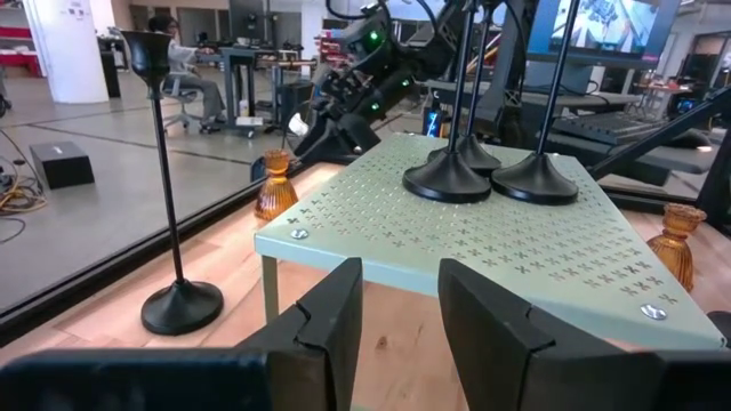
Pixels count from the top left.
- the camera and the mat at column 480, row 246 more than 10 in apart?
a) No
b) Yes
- a) No
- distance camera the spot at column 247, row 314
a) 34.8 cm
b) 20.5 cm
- a) 34.8 cm
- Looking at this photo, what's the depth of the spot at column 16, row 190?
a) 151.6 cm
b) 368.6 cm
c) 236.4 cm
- c) 236.4 cm
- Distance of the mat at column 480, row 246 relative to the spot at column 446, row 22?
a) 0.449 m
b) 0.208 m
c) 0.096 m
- a) 0.449 m
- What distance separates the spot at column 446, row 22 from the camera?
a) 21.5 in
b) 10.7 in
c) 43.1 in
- a) 21.5 in
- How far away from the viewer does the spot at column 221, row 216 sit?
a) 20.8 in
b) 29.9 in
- a) 20.8 in
